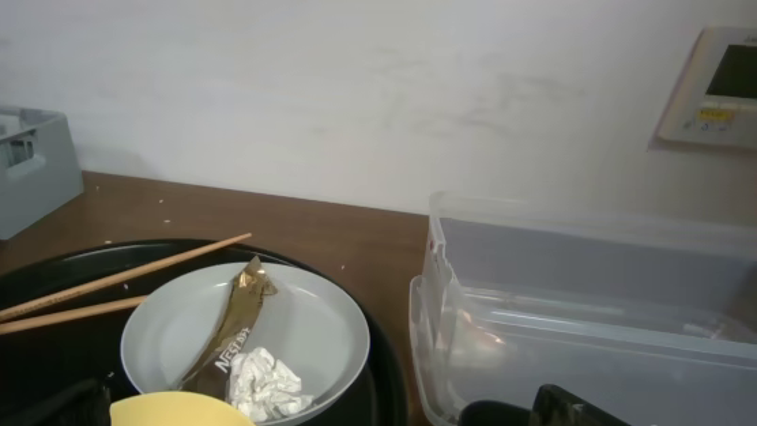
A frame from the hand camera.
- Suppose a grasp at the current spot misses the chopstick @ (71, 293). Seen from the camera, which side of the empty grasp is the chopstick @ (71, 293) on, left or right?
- Left.
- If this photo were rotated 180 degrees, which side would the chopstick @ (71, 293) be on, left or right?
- Right.
